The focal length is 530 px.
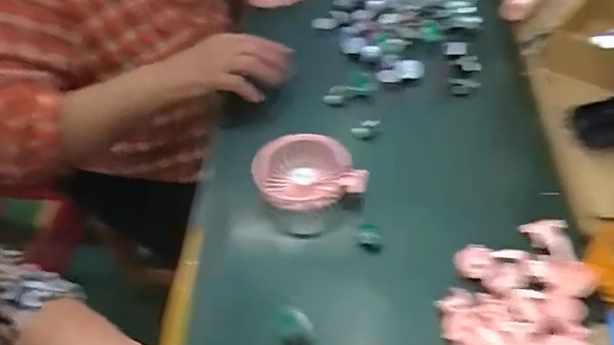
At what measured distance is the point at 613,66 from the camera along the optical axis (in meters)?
0.571

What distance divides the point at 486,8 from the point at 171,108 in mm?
460

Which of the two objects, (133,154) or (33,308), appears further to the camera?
(133,154)

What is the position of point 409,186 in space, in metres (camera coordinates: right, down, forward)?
(0.119, 0.016, 0.619)

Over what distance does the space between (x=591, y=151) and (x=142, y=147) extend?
0.612 m

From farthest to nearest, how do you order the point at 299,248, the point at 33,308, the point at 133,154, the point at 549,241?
the point at 299,248 → the point at 133,154 → the point at 549,241 → the point at 33,308

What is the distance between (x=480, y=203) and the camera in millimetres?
585

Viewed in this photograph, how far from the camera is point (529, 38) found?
641mm

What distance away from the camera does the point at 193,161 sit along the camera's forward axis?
85.1 cm

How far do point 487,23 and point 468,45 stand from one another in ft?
0.159

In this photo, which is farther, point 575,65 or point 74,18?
point 74,18

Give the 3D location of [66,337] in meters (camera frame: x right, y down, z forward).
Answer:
(-0.163, 0.112, 0.360)

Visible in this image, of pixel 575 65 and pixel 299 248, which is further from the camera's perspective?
pixel 299 248

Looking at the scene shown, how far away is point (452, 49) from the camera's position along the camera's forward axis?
68.4cm

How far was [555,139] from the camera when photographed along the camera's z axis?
546mm

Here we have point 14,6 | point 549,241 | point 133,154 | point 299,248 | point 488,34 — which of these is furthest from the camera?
point 299,248

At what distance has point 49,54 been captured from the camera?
0.644m

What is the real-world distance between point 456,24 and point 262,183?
366mm

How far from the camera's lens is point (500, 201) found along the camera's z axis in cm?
57.2

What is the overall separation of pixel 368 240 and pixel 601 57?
0.330 metres

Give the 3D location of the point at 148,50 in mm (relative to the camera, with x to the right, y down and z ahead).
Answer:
(-218, -168, 730)

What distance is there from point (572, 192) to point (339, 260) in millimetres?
566

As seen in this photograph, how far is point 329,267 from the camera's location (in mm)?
1034
